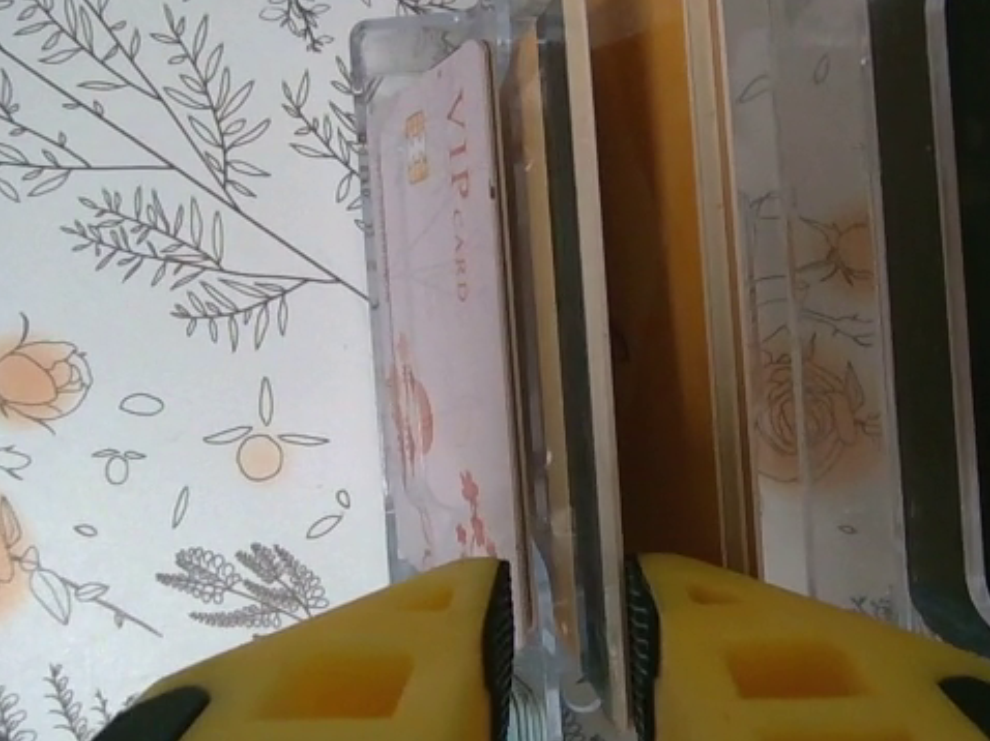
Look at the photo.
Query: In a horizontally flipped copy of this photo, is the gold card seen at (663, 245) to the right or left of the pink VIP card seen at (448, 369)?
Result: Left
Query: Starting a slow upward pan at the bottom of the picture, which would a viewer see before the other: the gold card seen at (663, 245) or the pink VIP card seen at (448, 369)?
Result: The pink VIP card
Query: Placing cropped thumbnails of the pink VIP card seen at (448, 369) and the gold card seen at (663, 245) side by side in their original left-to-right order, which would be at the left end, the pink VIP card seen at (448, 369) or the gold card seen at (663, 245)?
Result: The pink VIP card
